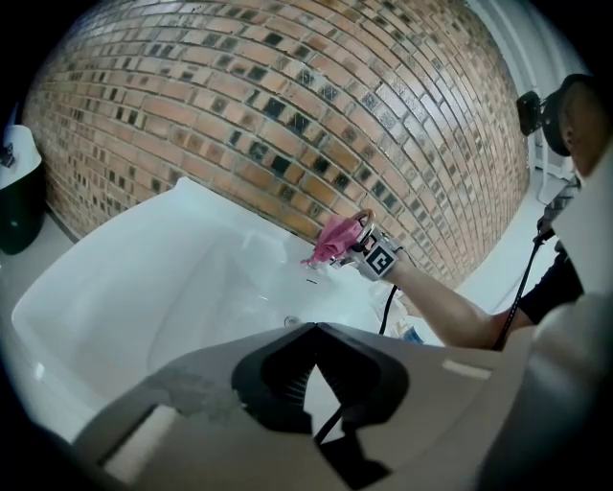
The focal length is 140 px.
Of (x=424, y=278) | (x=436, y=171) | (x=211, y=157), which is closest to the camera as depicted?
(x=424, y=278)

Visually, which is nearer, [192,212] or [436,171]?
[192,212]

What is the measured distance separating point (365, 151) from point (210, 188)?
48.4cm

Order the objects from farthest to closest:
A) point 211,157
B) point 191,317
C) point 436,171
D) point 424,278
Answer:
1. point 436,171
2. point 211,157
3. point 191,317
4. point 424,278

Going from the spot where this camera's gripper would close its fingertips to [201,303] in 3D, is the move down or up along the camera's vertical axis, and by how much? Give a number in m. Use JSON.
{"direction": "down", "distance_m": 0.080}

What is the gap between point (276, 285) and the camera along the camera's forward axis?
1.397 feet

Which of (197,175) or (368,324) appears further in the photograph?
(368,324)

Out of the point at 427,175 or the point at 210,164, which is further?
the point at 427,175

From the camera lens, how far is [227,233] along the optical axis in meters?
0.385

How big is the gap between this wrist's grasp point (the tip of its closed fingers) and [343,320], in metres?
0.459

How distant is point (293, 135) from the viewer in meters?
0.331

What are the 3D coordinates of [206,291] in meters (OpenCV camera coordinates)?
(-0.253, 0.106, 0.305)

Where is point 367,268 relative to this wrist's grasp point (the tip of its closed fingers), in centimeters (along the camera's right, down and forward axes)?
(11.1, -1.2, 17.3)

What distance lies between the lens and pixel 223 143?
31.6cm

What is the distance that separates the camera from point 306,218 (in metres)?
0.471

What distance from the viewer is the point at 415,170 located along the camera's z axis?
1.317 ft

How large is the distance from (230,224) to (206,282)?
0.179 metres

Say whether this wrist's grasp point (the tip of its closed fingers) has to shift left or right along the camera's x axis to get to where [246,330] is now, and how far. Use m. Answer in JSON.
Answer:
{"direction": "left", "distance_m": 0.173}

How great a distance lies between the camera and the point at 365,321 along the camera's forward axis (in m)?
0.502

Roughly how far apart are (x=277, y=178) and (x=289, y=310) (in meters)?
0.406

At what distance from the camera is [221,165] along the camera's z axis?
349mm

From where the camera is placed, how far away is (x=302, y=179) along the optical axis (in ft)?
1.318

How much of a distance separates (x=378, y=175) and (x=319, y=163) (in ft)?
0.644

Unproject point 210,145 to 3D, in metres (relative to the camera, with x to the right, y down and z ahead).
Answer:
(-0.280, -0.291, 0.311)

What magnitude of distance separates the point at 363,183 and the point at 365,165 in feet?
0.187

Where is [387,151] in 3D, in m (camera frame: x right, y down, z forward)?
(0.242, -0.298, 0.369)

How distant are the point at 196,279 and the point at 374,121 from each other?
63.8 cm
